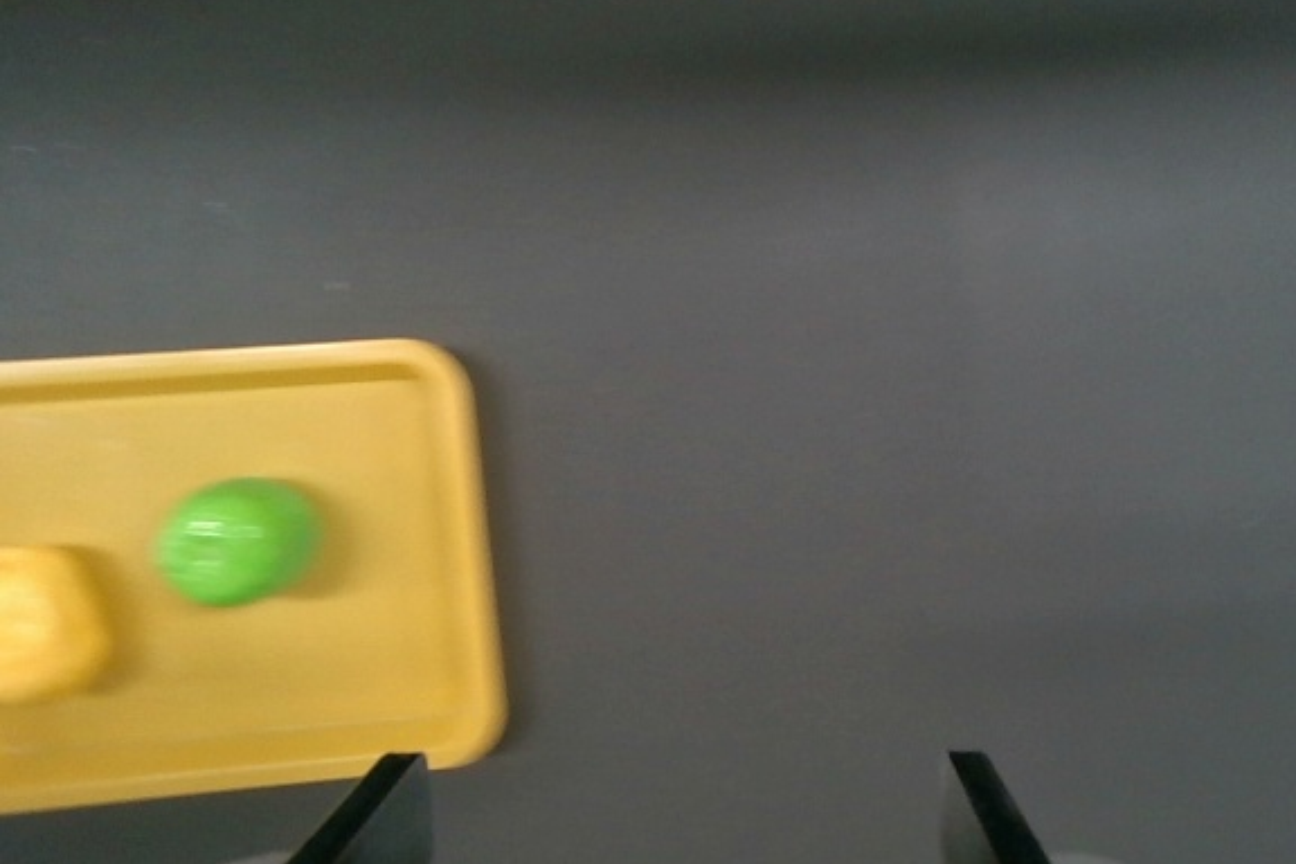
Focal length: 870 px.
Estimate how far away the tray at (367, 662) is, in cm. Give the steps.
Real size: about 26.1 cm
Opposite edges: (226, 351), (254, 786)
Size in pixels = sqrt((254 - 226)^2 + (786 - 351)^2) = 436 px
Depth = focal length * real size / size in pixels = 870 * 26.1 / 436 = 52.1 cm
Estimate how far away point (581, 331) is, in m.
0.533
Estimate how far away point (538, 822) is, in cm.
56.9
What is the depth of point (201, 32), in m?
0.489
